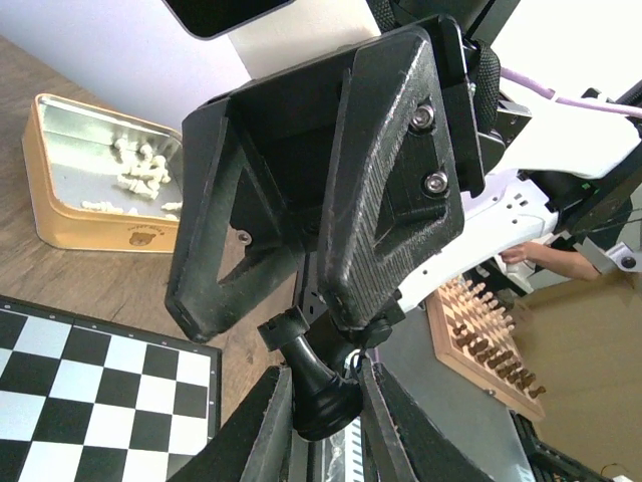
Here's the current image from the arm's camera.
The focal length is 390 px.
Along the camera's viewing axis, the spot at (40, 196) is 38.9 centimetres out.
The z-distance from the camera to the spot at (333, 280) is 7.5 centimetres.
The spot at (387, 17) is at a depth of 18.1 centimetres.
The actual distance between the spot at (242, 391) and the spot at (311, 181) is close to 33.9 centimetres.
Of the spot at (311, 181) and the spot at (242, 391), the camera is farther from the spot at (242, 391).
The distance from the spot at (40, 196) to the spot at (333, 280) is 42.9 centimetres.
In the real scene, the spot at (387, 17) and the spot at (179, 195) are separated by 43.6 centimetres, point to point.
